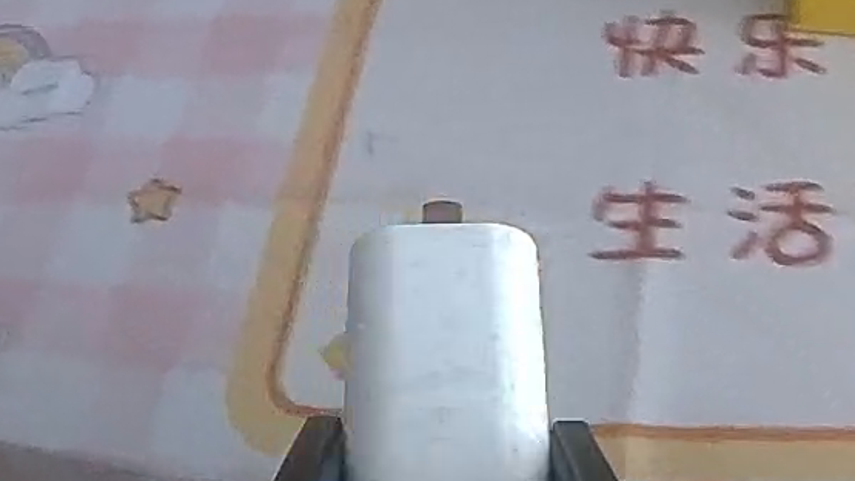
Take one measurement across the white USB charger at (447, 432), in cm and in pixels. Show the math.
Actual size ≈ 2.3 cm
Endpoints: (344, 434), (551, 432)
Apparent size = √((551 - 344)² + (434 - 432)²) = 207 px
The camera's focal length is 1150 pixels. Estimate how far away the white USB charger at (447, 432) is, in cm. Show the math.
Distance from the camera = focal length · actual size / apparent size = 1150 · 2.3 / 207 = 12.8 cm
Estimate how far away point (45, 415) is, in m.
0.300
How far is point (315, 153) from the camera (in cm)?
33.8
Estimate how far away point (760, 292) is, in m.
0.281
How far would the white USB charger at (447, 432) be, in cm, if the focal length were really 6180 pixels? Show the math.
Distance from the camera = focal length · actual size / apparent size = 6180 · 2.3 / 207 = 68.7 cm
